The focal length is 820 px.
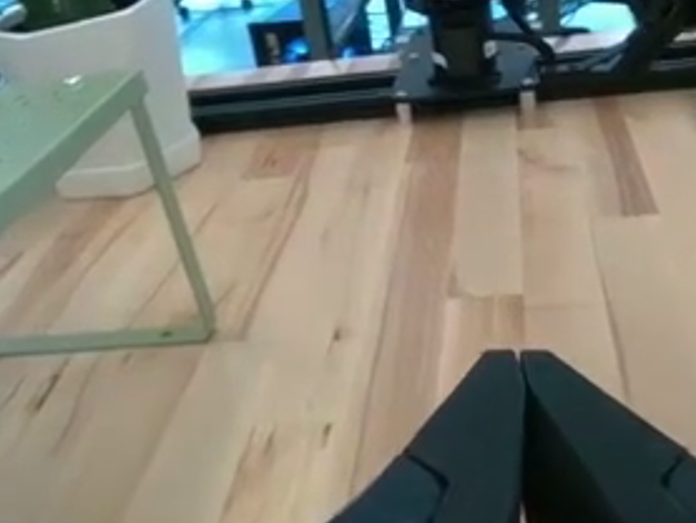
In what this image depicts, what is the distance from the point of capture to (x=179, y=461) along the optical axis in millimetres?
403

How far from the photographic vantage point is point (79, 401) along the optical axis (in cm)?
46.2

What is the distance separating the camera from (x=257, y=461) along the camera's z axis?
39.1 cm

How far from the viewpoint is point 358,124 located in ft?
2.461

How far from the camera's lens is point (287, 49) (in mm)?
2787

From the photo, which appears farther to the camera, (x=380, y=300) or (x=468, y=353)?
(x=380, y=300)

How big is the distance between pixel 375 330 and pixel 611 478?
398 mm

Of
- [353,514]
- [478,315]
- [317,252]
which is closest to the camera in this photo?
[353,514]

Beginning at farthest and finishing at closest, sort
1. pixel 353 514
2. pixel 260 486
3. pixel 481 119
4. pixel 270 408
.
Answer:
1. pixel 481 119
2. pixel 270 408
3. pixel 260 486
4. pixel 353 514

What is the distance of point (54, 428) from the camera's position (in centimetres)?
44.5

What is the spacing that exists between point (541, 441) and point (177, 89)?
65.5 centimetres

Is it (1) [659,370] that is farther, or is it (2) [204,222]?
(2) [204,222]

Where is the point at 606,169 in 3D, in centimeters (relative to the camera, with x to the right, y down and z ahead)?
(19.2, -6.8, 58.4)

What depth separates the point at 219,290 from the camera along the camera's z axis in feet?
1.763

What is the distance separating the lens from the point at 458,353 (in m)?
0.431

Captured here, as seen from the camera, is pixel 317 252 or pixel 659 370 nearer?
pixel 659 370

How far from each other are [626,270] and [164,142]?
0.397 m

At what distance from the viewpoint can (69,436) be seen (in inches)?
17.15

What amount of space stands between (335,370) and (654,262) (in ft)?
0.653

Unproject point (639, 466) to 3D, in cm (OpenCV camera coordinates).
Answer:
(2.6, 1.8, 6.9)

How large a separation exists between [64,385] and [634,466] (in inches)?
17.71

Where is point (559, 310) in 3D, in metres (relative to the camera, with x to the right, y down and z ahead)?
(0.119, 0.028, 0.447)
